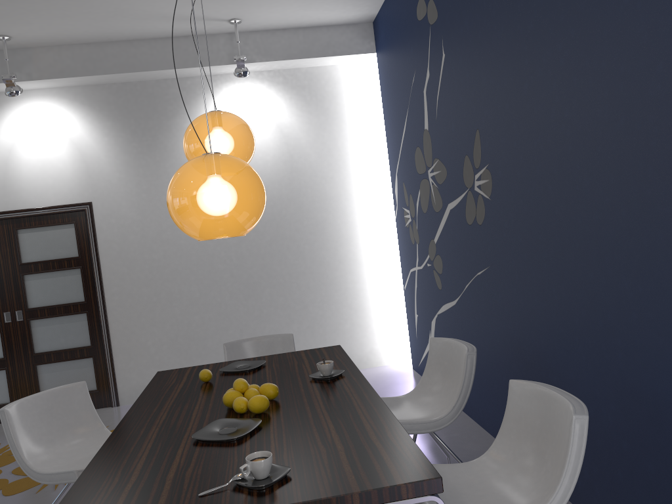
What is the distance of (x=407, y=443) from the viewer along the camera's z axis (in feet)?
6.29

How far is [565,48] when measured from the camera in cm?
248

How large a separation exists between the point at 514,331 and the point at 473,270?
64 centimetres

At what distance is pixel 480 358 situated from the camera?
13.0 ft

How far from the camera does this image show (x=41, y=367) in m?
5.77

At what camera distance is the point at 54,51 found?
213 inches

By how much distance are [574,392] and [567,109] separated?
51.7 inches

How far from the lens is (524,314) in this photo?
319cm

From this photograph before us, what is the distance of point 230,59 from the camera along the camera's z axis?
5.61 meters

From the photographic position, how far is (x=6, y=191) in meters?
5.65

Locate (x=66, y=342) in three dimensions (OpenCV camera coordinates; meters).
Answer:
(-2.68, 0.91, 5.80)

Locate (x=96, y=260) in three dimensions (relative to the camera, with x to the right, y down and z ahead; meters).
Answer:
(-2.37, 0.08, 5.77)

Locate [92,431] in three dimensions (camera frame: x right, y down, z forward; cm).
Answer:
(-139, 102, 332)

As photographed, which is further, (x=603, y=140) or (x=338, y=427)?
(x=603, y=140)

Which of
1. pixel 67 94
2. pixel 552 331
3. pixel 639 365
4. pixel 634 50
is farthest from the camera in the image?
pixel 67 94

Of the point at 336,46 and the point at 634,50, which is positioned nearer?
the point at 634,50

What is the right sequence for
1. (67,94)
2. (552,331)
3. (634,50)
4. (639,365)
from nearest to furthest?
1. (634,50)
2. (639,365)
3. (552,331)
4. (67,94)

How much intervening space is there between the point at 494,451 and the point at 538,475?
0.27 meters

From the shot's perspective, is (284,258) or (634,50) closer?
(634,50)

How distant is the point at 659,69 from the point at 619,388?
126 centimetres

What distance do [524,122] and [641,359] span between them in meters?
1.29

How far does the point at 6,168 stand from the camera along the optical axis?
222 inches

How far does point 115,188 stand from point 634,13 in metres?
4.97
